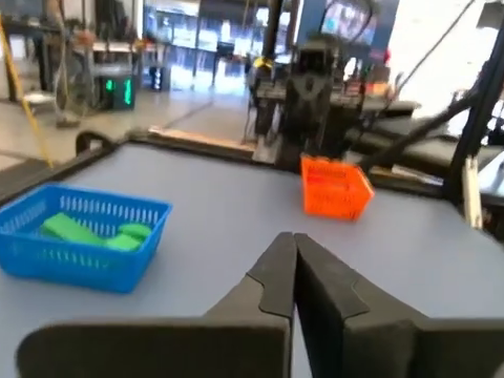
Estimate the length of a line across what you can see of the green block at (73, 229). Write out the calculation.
Actual span ≈ 6.6 cm
Opposite edges: (45, 221), (100, 238)
Span in pixels = √((100 - 45)² + (238 - 221)²) = 58 px
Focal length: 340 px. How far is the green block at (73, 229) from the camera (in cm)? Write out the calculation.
Distance = focal length × actual span / span in pixels = 340 × 6.6 / 58 = 38.7 cm
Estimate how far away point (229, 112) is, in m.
5.29
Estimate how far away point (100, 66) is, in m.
4.59
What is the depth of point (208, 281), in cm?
36.9
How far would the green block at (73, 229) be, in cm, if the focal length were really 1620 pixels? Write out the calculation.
Distance = focal length × actual span / span in pixels = 1620 × 6.6 / 58 = 184.3 cm
